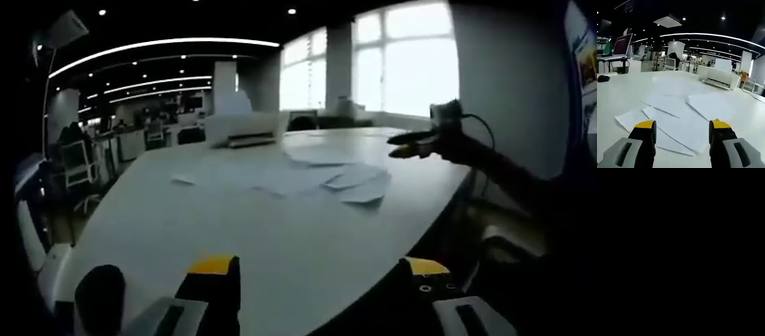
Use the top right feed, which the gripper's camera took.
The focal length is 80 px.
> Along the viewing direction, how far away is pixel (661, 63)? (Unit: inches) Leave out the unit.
173.9
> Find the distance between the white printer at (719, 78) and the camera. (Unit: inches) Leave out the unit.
28.8
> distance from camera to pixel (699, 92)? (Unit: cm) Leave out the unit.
48.1
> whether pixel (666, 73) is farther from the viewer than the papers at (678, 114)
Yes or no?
yes
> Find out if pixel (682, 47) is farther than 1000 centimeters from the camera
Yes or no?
no
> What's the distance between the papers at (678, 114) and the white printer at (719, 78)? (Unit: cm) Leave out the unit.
62.5
